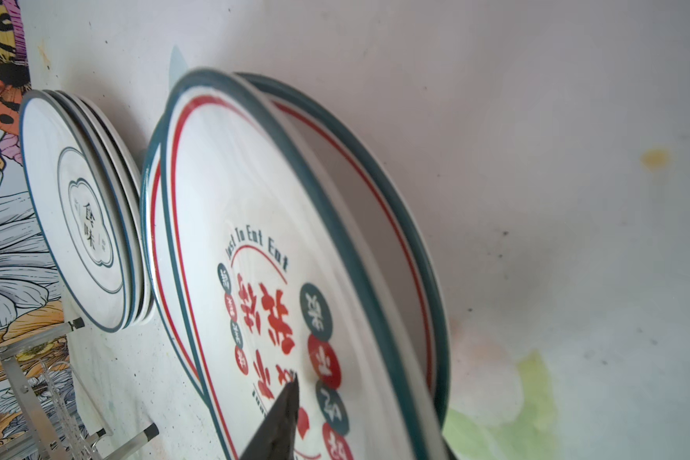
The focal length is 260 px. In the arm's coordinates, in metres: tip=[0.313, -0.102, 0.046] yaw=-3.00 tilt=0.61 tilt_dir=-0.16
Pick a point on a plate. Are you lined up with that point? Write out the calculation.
Plate: at (73, 202)
Where the gripper would land, going straight down: (383, 343)
Error right in the image ≈ -0.291 m
Error up in the image ≈ 0.042 m
Image right, in the arm's axes = (cos(yaw), sin(yaw)) = (cos(-3.00), sin(-3.00)) = (-0.990, -0.141)
Image up, in the arm's axes = (-sin(yaw), cos(yaw)) = (0.141, -0.990)
Move = error right × image right + error up × image up = -0.291 × (-0.990, -0.141) + 0.042 × (0.141, -0.990) = (0.294, -0.001) m
New position = tip + move = (0.313, -0.102) + (0.294, -0.001) = (0.607, -0.103) m
Length of the move = √(0.294² + (-0.001)²) = 0.294 m
Lined up (within 0.02 m)? 0.294 ≥ 0.02, so no
